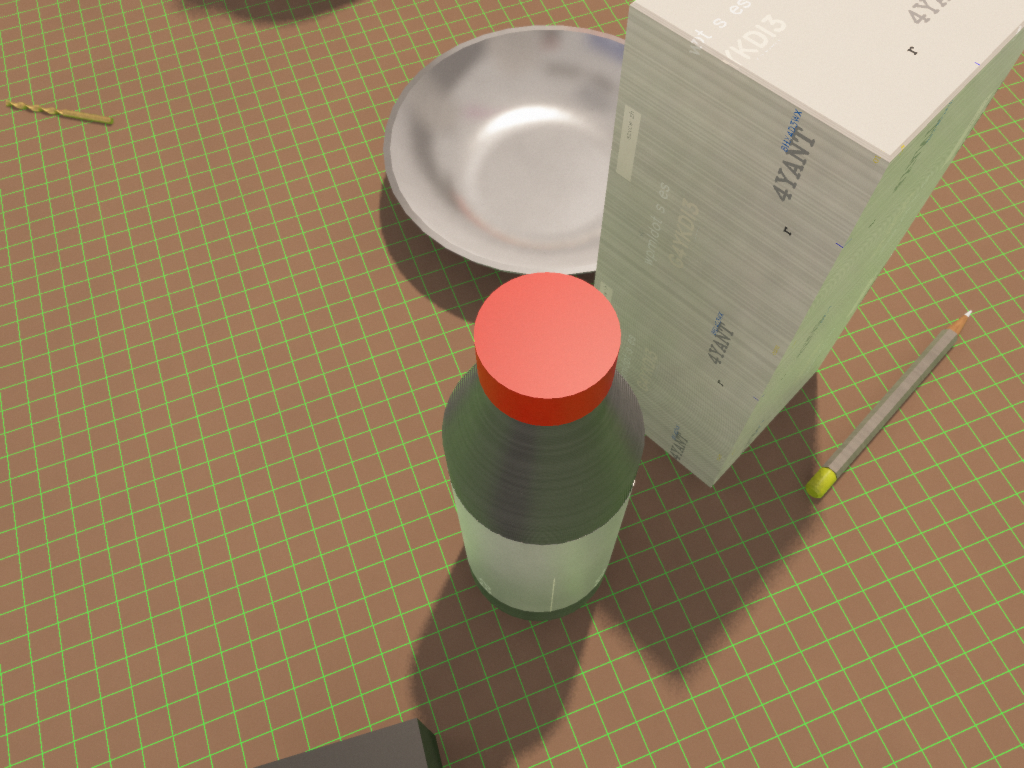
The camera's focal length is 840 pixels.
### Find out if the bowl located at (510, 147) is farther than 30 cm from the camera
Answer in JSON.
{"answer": true}

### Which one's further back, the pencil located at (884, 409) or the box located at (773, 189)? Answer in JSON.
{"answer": "pencil"}

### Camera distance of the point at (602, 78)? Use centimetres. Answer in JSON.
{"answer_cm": 39.6}

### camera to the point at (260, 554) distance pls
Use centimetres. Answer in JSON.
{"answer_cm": 31.0}

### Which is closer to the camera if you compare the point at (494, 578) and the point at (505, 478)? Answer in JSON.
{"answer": "point at (505, 478)"}

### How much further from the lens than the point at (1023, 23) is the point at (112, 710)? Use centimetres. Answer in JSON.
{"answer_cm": 10.8}

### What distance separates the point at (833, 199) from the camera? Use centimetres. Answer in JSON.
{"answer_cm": 17.8}

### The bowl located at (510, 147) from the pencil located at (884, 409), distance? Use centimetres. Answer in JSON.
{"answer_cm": 20.0}

